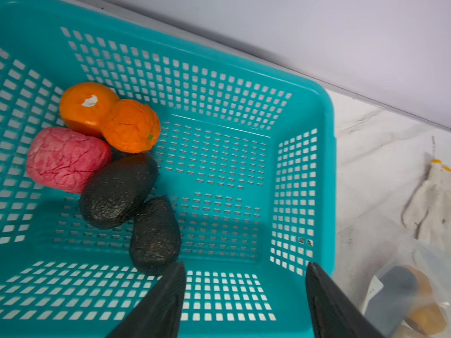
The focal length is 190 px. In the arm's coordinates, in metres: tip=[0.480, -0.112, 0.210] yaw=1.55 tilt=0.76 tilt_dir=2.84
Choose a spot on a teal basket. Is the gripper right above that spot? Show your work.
Teal basket: at (322, 96)
Spot straight below the gripper: (213, 240)
Error right in the image ≈ 0.116 m
Error up in the image ≈ 0.160 m
Image right, in the arm's axes = (cos(yaw), sin(yaw)) = (cos(1.55), sin(1.55)) = (0.021, 1.000)
Image up, in the arm's axes = (-sin(yaw), cos(yaw)) = (-1.000, 0.021)
Move = error right × image right + error up × image up = 0.116 × (0.021, 1.000) + 0.160 × (-1.000, 0.021) = (-0.158, 0.119) m
Goal = tip + move = (0.480, -0.112) + (-0.158, 0.119) = (0.322, 0.007) m
Distance to move = √((-0.158)² + 0.119²) = 0.198 m
Lined up (within 0.02 m)? 0.198 ≥ 0.02, so no
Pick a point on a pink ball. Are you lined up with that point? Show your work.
Pink ball: at (67, 159)
Spot straight below the gripper: (213, 240)
Error right in the image ≈ -0.153 m
Error up in the image ≈ 0.082 m
Image right, in the arm's axes = (cos(yaw), sin(yaw)) = (cos(1.55), sin(1.55)) = (0.021, 1.000)
Image up, in the arm's axes = (-sin(yaw), cos(yaw)) = (-1.000, 0.021)
Move = error right × image right + error up × image up = -0.153 × (0.021, 1.000) + 0.082 × (-1.000, 0.021) = (-0.085, -0.151) m
Goal = tip + move = (0.480, -0.112) + (-0.085, -0.151) = (0.395, -0.263) m
Distance to move = √((-0.085)² + (-0.151)²) = 0.173 m
Lined up (within 0.02 m)? 0.173 ≥ 0.02, so no
